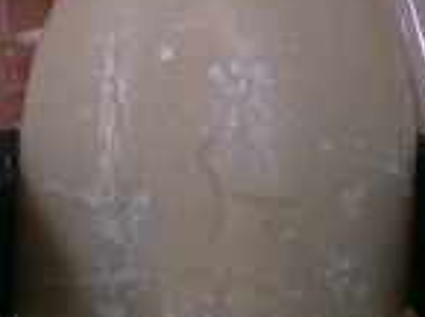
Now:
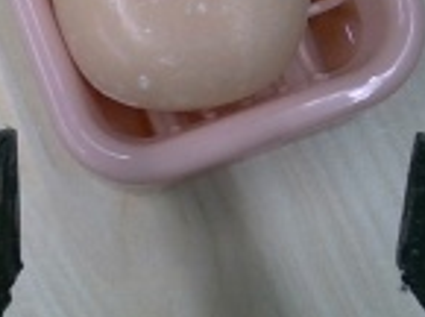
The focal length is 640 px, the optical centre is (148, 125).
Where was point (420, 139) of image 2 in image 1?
on the gripper
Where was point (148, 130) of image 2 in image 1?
out of view
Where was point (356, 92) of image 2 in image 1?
out of view
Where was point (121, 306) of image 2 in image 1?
out of view
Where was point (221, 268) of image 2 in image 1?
out of view
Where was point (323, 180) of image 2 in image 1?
out of view
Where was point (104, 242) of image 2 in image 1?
out of view
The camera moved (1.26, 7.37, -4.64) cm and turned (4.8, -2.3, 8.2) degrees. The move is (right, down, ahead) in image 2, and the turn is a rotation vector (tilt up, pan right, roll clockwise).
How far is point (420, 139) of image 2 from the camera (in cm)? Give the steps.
In image 1: it moves with the camera, so can't triangulate
Estimated depth ≈ 8.9 cm
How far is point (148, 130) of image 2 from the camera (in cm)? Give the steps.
In image 1: out of view, so can't triangulate
Estimated depth ≈ 14.1 cm
